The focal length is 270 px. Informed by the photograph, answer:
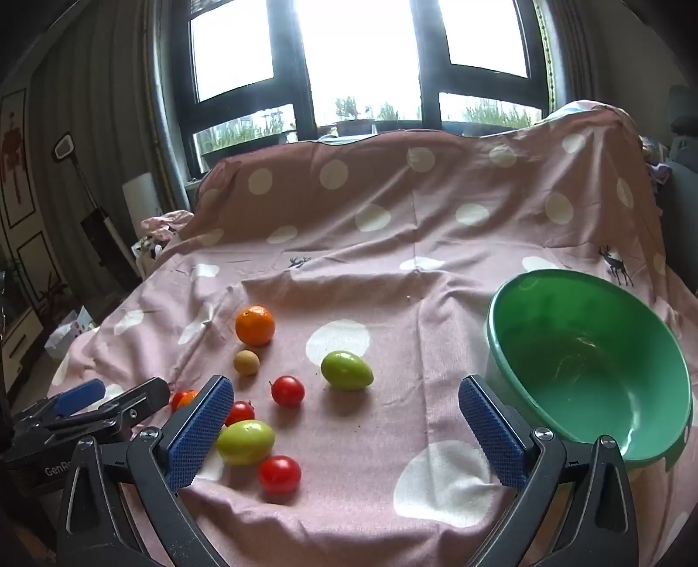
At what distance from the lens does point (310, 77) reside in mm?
928

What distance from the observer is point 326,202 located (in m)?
0.572

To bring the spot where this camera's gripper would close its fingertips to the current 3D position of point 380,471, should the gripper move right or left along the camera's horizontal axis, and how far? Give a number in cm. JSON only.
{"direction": "right", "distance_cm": 2.2}

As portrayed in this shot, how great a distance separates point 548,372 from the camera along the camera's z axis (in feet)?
0.645

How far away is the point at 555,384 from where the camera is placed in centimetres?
18.5

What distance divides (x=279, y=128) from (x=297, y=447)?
1372 mm

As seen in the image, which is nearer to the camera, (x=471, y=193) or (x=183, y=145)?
(x=471, y=193)

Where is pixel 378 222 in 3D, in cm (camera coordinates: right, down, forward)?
(5.8, -14.7, 49.6)

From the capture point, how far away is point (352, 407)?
0.711 ft

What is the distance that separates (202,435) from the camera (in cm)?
7.9

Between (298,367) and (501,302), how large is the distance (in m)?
0.202

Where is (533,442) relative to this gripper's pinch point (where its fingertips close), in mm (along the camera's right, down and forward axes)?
(57, 8, -69)

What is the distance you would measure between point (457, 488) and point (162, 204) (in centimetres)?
138.6

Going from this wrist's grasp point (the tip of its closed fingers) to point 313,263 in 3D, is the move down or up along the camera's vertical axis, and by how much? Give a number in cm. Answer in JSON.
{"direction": "up", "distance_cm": 8.8}

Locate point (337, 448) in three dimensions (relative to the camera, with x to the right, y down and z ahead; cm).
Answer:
(-0.8, 11.5, 18.5)

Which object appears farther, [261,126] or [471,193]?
[261,126]

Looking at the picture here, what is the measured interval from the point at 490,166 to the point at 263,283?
531 mm

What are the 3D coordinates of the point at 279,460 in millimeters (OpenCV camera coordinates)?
(-47, 112, 158)

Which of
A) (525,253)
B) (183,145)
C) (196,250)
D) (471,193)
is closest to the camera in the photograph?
(525,253)

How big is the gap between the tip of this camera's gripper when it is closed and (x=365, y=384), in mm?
100

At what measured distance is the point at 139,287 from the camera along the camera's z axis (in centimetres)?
45.5

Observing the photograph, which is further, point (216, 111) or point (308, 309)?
point (216, 111)

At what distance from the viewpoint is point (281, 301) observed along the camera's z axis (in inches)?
13.41

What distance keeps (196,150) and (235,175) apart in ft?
2.911

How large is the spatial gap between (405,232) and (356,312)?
0.690ft

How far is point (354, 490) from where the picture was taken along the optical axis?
0.152 meters

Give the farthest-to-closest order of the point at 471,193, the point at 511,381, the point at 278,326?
the point at 471,193 > the point at 278,326 > the point at 511,381
